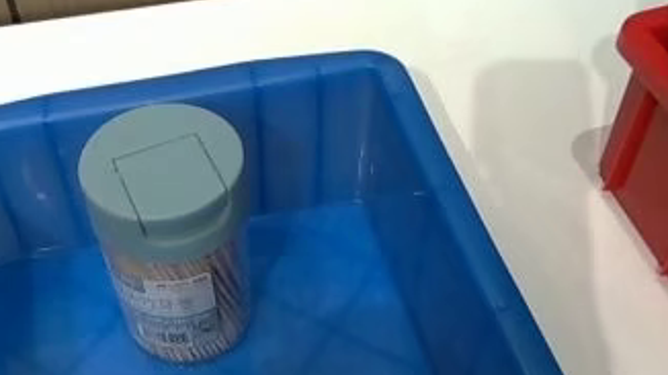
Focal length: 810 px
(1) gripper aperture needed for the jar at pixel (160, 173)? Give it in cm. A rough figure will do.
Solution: Around 4 centimeters.
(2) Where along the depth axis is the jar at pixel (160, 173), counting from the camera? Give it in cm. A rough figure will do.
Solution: Around 22 centimeters.
